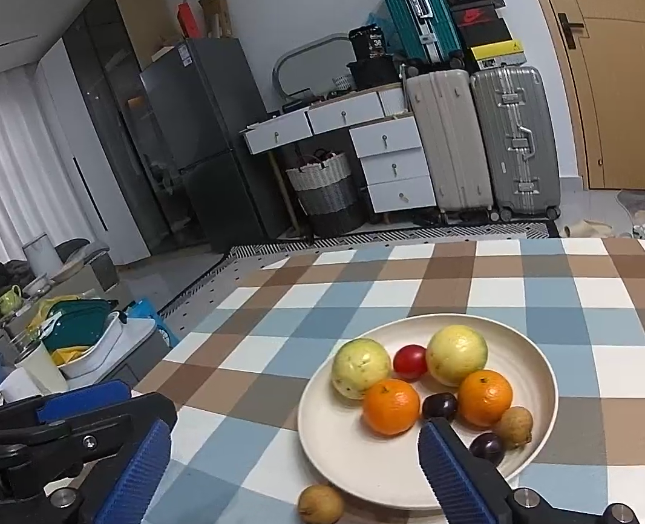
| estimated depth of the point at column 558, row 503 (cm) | 15.7 |
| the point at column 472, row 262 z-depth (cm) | 47.3 |
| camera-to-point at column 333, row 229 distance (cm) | 213.9 |
